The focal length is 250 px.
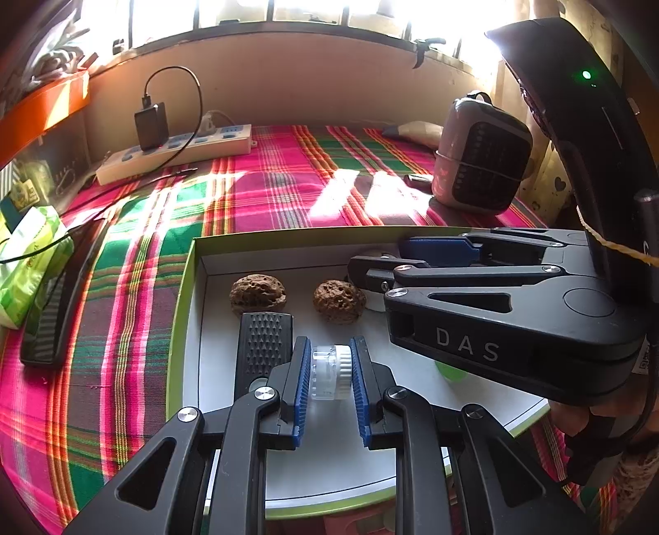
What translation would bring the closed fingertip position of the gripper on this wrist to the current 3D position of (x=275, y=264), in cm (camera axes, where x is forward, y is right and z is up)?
(3.8, -3.6, 4.5)

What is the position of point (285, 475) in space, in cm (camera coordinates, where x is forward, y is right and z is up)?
(9.4, -2.1, -9.4)

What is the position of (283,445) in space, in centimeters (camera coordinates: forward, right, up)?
(6.5, -1.4, -5.0)

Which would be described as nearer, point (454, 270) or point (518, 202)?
point (454, 270)

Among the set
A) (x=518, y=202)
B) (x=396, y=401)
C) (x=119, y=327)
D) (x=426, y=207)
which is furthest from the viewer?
(x=518, y=202)

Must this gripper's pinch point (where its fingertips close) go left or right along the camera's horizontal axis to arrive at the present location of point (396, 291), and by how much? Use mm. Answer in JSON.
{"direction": "right", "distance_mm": 22}

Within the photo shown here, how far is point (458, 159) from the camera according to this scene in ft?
0.702

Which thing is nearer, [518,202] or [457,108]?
[457,108]

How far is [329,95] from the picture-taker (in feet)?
1.306

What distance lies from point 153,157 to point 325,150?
251 millimetres

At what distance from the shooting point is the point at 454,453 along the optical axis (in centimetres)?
6.0

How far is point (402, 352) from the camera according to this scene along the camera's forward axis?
5.67 inches

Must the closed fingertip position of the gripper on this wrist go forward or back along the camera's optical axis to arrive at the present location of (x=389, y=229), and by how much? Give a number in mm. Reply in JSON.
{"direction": "forward", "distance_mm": 35}

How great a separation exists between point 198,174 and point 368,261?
24.8 centimetres

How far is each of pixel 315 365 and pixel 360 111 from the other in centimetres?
50.8

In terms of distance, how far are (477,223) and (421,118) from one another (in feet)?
1.211

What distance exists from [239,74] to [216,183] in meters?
0.282

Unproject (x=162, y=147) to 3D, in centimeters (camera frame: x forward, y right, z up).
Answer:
(27.0, -23.9, 19.1)

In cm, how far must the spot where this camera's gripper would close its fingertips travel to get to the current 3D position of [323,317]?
1.9

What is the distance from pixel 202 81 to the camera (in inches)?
12.27

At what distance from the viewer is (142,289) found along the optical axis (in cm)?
15.0

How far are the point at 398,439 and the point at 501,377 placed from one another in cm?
3.6

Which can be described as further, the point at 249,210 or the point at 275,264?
the point at 249,210

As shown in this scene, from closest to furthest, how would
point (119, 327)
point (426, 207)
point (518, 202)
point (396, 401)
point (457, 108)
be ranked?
point (396, 401), point (119, 327), point (457, 108), point (426, 207), point (518, 202)

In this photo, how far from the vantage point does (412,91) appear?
0.413m

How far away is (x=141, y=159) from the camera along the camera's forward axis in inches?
9.95

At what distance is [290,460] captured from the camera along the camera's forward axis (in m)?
0.099
